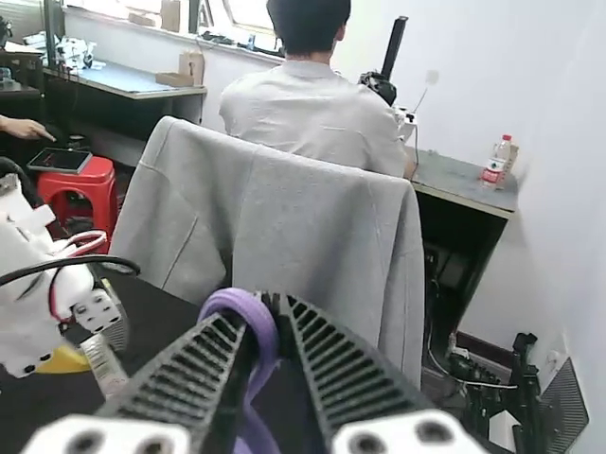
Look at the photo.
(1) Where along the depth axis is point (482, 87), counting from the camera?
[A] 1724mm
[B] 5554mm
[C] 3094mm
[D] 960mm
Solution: A
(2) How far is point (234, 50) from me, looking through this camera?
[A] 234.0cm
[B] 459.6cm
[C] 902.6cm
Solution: A
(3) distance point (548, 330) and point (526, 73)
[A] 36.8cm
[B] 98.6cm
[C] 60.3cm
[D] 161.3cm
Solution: B
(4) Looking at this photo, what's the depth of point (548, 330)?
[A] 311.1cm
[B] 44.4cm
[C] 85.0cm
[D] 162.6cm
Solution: D
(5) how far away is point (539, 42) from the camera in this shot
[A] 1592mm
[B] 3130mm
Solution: A
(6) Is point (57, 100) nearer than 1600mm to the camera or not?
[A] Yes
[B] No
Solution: B
